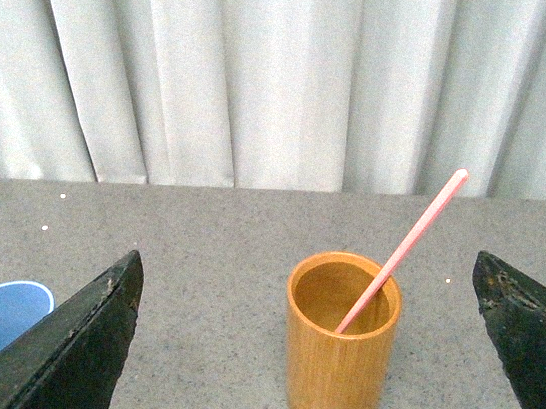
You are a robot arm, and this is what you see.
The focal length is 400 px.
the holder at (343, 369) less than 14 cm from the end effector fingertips no
